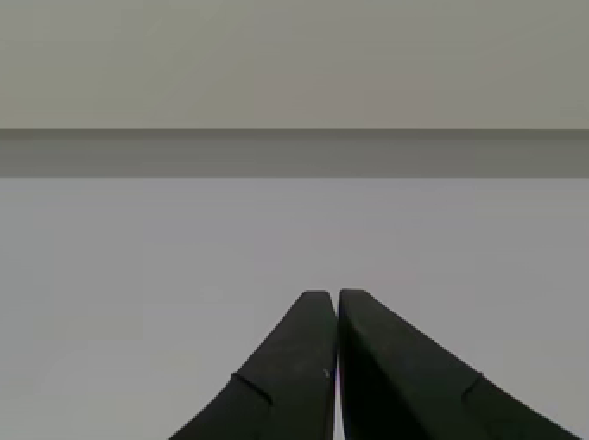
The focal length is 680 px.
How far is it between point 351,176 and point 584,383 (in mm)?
286

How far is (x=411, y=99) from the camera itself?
47.0 cm

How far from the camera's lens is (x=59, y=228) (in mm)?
530

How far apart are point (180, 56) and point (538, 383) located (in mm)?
415

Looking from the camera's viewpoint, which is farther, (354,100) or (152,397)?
(152,397)

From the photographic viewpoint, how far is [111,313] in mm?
555

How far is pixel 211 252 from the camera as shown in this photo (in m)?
0.546

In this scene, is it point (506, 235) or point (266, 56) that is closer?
point (266, 56)

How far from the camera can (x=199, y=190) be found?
529 mm

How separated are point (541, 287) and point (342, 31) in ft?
0.917

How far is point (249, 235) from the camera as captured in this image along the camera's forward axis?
54.4 centimetres

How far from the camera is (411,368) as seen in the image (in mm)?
77

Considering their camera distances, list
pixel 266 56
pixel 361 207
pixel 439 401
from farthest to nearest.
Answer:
pixel 361 207 → pixel 266 56 → pixel 439 401

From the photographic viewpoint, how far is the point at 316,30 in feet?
1.464

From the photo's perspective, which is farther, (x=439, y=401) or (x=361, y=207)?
(x=361, y=207)

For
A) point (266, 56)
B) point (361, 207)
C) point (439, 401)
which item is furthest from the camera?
point (361, 207)

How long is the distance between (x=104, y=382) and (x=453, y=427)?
0.552 meters

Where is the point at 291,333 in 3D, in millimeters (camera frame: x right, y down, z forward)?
(-1, 15, 87)

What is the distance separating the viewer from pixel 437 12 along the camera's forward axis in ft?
1.477

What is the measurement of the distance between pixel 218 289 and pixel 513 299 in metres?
0.246

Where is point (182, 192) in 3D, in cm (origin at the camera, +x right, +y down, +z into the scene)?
(-8.8, -2.2, 52.8)

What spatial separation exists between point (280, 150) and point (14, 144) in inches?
7.96

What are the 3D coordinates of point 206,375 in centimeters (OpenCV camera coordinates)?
(-7.5, 13.2, 57.7)
